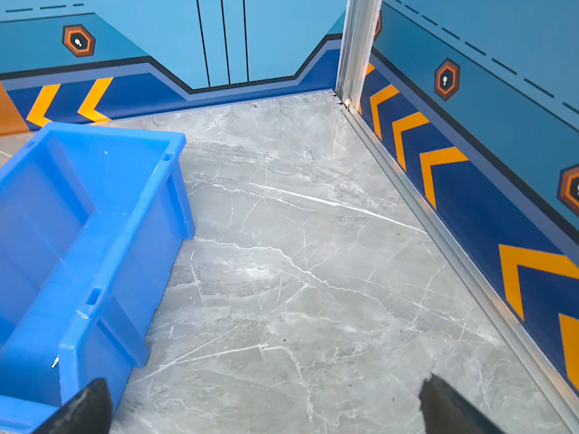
To center on the bin at (14, 309), the arm must translate left.
Relative to the camera, the bin at (14, 309) sits at a depth of 29.7 cm.
